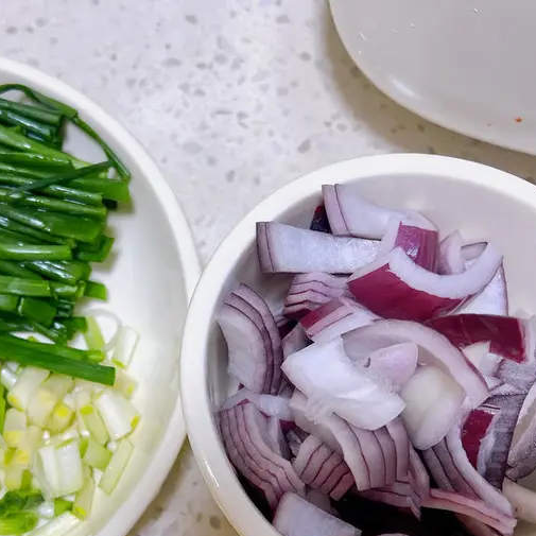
Prompt: Less than 20 in between the lens and the white onion piece located at column 427, row 351?
Options: Yes | No
Response: Yes

Prompt: Which lies at the greater depth: the chopped red onion located at column 418, row 286 or point column 22, row 382?
Options: the chopped red onion located at column 418, row 286 | point column 22, row 382
Response: point column 22, row 382

Prompt: Point column 134, row 277 is how far from the camera?
Options: 8.7 in | 20.3 in | 31.1 in | 13.3 in
Response: 20.3 in

Prompt: Please report the distance between the lens and point column 322, row 204.
Options: 15.4 in | 32.7 in
Response: 15.4 in

